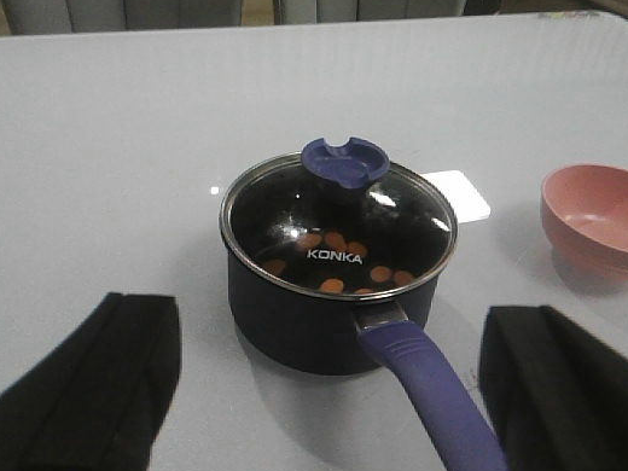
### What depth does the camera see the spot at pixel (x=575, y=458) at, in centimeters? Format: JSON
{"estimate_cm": 7.6}

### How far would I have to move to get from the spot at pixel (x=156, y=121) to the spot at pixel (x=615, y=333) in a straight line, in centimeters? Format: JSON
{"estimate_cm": 50.9}

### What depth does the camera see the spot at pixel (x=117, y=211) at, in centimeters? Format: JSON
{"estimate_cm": 54.7}

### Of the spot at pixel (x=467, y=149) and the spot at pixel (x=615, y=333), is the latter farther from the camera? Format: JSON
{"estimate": false}

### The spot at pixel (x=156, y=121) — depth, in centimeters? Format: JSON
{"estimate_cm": 67.4}

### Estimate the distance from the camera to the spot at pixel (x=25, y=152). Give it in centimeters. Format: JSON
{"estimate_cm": 60.9}

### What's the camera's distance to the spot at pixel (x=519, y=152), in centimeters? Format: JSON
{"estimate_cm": 67.2}

